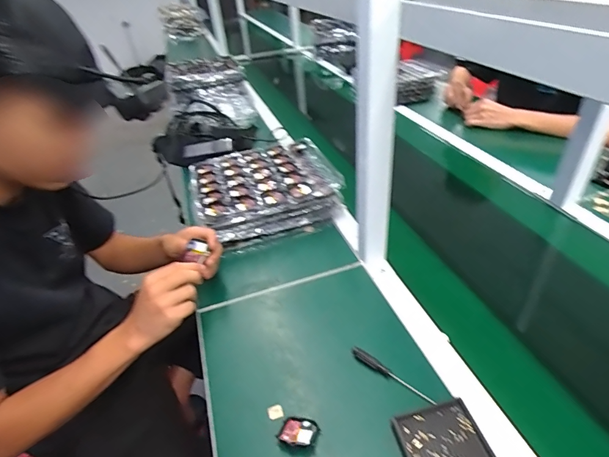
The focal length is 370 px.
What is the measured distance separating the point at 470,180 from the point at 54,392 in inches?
51.67

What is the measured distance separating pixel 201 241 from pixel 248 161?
1.072 feet

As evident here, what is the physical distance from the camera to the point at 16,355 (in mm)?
602

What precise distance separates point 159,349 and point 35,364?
7.74 inches

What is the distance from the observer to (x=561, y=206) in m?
0.75

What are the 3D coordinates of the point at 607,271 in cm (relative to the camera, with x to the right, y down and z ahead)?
(60.0, 8.5, 70.9)

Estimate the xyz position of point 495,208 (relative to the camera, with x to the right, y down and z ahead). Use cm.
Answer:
(68.6, -6.9, 131.7)

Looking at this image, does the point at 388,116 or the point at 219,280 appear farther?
the point at 219,280

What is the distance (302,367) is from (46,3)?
1.912 feet

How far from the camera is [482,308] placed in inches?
22.50

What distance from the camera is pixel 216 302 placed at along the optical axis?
65.1 cm

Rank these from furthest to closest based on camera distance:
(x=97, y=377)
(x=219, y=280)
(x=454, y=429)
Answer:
(x=219, y=280), (x=97, y=377), (x=454, y=429)

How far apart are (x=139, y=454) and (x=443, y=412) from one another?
56.9cm

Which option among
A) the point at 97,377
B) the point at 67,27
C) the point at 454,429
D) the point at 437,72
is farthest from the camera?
the point at 437,72

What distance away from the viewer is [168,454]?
69.6 cm

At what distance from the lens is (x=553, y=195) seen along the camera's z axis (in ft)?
2.53

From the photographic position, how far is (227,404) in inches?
19.03

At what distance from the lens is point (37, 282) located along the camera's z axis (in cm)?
63.0

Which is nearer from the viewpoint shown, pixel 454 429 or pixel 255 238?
pixel 454 429

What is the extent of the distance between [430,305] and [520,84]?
108.3 cm

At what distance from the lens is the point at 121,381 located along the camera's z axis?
0.73 meters

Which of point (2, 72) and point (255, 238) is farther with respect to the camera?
point (255, 238)

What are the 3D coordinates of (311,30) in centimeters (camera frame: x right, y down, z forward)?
(4.4, -114.4, 222.7)
